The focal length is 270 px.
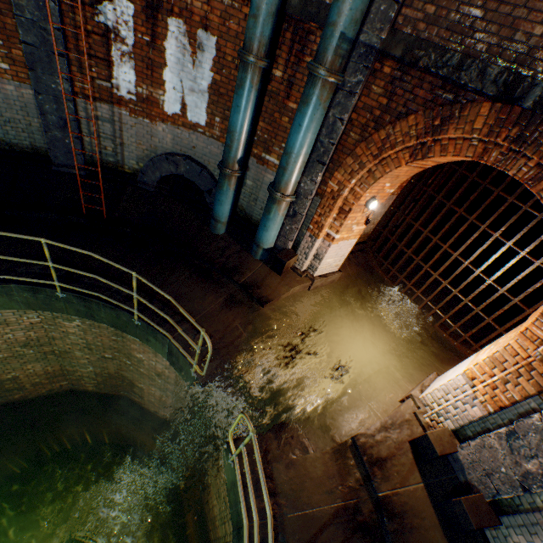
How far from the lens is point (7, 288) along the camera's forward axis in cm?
470

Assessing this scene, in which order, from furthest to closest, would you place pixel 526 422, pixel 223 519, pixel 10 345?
1. pixel 10 345
2. pixel 223 519
3. pixel 526 422

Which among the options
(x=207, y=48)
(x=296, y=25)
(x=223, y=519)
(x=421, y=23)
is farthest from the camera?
(x=223, y=519)

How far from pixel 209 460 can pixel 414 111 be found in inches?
321

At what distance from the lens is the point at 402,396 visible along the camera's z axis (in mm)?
5457

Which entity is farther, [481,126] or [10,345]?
[10,345]

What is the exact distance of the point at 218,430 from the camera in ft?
18.1

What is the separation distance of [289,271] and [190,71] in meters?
4.66

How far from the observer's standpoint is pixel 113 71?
5488mm

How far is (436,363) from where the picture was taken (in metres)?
6.41

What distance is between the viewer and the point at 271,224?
19.8 feet

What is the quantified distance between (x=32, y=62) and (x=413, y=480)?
9.83 metres

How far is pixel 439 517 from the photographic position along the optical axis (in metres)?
3.89

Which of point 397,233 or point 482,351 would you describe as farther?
point 397,233

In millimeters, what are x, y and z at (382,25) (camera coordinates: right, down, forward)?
(1581, -3520, 3877)

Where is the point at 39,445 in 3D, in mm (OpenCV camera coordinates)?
(-8640, 6492, 10109)

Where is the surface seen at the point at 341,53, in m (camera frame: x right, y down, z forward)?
(1.04, -3.23, 4.02)

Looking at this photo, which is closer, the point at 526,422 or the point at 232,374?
the point at 526,422

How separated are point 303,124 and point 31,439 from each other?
13.2 m

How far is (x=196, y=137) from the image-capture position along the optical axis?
6.19 m

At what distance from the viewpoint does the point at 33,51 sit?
500 cm

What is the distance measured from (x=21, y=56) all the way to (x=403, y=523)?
10155 mm

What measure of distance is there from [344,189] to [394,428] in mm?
4361
